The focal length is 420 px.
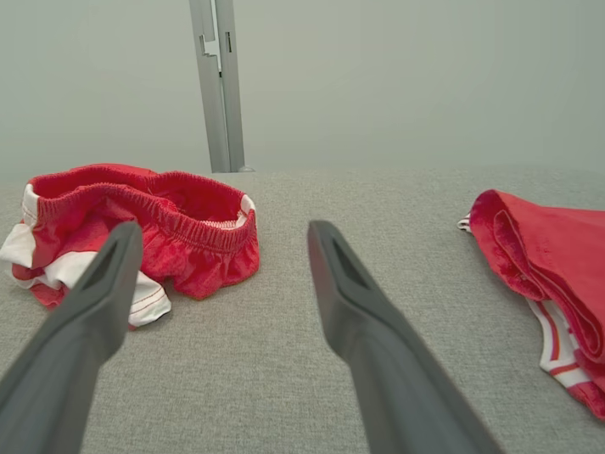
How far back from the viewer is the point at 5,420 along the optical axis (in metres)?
0.053

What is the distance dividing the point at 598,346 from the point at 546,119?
672mm

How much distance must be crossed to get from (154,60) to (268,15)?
0.223 metres

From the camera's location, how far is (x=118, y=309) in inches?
3.23

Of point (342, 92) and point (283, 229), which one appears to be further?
point (342, 92)

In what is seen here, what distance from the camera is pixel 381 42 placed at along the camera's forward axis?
740 millimetres

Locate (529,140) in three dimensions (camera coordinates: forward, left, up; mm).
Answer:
(835, -397, 156)

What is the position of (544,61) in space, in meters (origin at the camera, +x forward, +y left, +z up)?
(0.765, -0.393, 0.275)

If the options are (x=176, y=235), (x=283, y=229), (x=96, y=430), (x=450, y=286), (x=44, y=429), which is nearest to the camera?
(x=44, y=429)

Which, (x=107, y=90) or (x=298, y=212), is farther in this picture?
(x=107, y=90)

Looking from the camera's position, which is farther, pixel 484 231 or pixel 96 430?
pixel 484 231

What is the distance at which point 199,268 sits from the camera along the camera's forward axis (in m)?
0.293

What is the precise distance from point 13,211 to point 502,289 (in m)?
0.475

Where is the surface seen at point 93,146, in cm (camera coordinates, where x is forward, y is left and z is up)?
(80.8, 43.3, 16.8)

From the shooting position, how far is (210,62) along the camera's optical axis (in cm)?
73.9

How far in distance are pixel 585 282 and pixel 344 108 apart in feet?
1.875

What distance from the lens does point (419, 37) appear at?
739 mm

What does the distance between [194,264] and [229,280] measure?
0.108 ft

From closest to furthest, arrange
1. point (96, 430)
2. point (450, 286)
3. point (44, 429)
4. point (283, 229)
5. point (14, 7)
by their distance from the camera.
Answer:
1. point (44, 429)
2. point (96, 430)
3. point (450, 286)
4. point (283, 229)
5. point (14, 7)

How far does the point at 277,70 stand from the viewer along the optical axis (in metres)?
0.758

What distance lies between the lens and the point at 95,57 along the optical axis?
71.7cm

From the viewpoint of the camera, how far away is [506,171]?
0.525 m

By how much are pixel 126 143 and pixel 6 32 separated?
1.030 feet
